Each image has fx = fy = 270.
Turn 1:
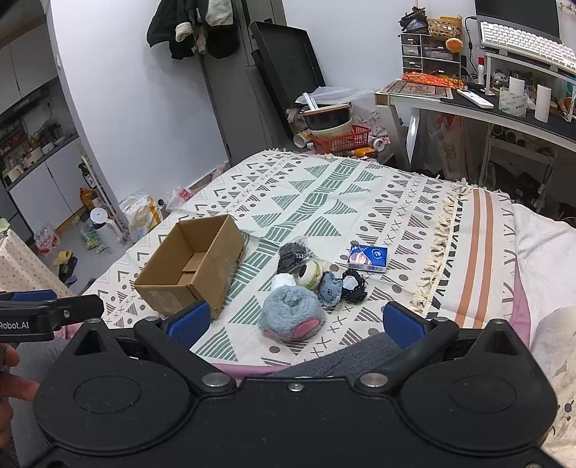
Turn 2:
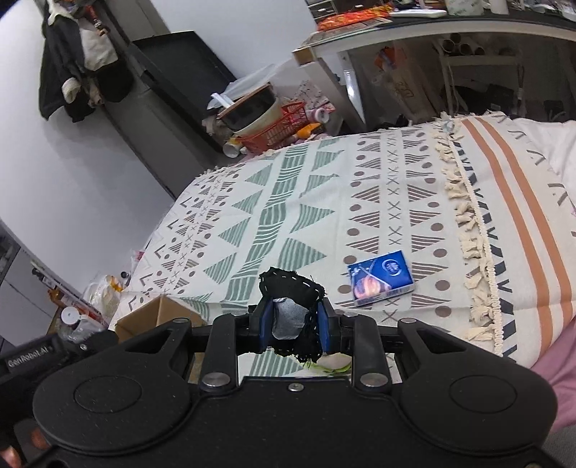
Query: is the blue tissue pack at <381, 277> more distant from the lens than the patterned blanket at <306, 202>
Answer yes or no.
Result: No
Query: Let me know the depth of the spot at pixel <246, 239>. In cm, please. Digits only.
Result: 49.3
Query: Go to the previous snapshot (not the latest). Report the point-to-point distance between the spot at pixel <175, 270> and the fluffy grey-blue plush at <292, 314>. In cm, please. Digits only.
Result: 32.2
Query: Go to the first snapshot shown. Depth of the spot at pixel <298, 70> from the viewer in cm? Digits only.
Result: 100.5
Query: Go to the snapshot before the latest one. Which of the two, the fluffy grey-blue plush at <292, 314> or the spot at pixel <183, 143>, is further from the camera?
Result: spot at pixel <183, 143>
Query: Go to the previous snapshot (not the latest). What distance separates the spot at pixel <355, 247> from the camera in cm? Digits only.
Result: 50.5
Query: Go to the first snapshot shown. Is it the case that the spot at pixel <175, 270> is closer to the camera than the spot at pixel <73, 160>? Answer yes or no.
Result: Yes
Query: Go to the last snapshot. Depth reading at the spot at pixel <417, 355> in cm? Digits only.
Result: 6.4
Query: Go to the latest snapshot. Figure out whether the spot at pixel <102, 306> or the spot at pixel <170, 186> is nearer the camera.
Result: spot at pixel <102, 306>
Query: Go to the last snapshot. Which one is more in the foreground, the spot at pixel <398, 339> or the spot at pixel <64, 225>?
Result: spot at pixel <398, 339>
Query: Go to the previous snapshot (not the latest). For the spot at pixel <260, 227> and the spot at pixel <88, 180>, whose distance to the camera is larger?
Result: spot at pixel <88, 180>
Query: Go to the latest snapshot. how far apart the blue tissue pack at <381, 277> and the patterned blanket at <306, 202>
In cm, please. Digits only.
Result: 21.9
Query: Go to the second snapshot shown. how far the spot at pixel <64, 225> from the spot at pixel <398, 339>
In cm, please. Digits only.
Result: 162.1
